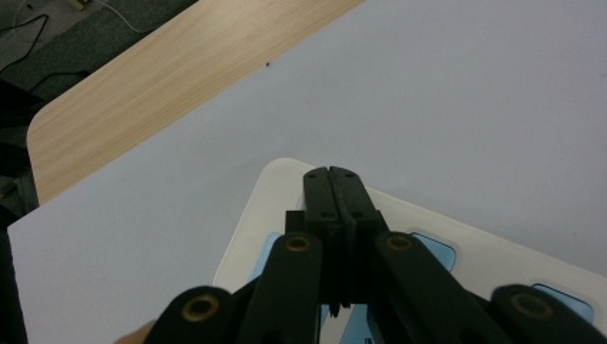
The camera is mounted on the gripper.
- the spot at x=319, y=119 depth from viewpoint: 16.7 centimeters.
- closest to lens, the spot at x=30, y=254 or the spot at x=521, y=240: The spot at x=521, y=240.
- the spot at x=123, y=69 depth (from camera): 24.1 centimeters.
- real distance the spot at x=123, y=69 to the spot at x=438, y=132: 23.3 centimeters.
